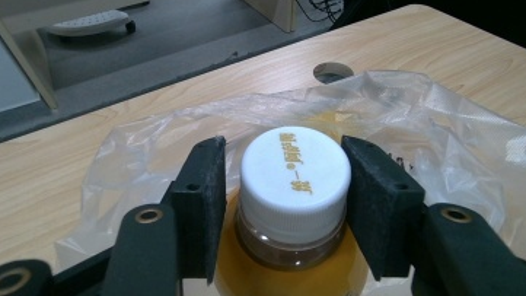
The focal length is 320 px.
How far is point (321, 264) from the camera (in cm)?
8.4
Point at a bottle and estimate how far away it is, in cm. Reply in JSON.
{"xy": [292, 267], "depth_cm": 8.3}
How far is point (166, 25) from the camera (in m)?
1.767
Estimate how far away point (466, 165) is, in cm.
22.9
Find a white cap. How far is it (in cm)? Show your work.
Position in the image: (295, 171)
Endpoints: (241, 185), (348, 185)
Size in the image = 348 - 241 = 107 px
Actual size ≈ 2.8 cm
Depth = focal length × actual size / size in the image = 320 × 2.8 / 107 = 8.4 cm
